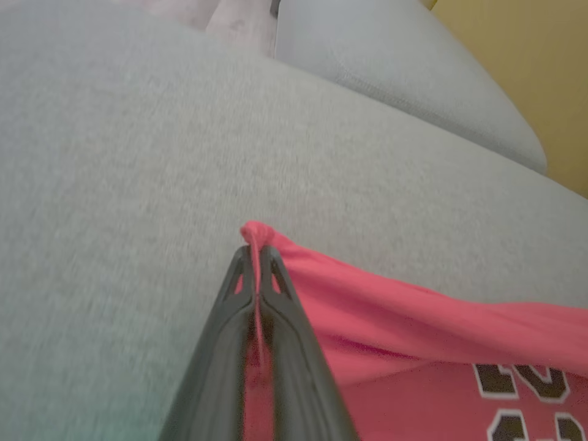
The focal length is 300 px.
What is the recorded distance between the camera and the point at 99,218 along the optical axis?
13.5cm

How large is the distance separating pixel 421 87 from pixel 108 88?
0.535m

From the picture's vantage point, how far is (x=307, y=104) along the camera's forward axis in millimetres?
284

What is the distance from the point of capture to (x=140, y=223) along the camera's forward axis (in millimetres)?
143

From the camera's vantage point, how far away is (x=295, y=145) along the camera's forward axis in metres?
0.232

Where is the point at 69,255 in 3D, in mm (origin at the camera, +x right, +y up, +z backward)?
(-100, -15, -120)

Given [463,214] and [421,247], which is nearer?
[421,247]

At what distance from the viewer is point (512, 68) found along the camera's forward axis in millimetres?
907

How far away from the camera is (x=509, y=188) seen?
34.7cm

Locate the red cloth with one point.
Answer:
(415,318)

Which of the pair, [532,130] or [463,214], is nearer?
[463,214]

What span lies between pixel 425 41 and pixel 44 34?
780 millimetres

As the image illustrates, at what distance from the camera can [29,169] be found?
0.136m

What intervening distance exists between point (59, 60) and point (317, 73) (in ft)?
1.462

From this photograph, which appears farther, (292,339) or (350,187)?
(350,187)

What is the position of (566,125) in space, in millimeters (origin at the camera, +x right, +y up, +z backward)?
(609, 212, -729)

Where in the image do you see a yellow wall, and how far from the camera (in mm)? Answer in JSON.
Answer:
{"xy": [569, 80], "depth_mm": 752}

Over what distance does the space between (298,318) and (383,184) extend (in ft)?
0.630

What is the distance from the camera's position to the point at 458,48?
0.910 meters
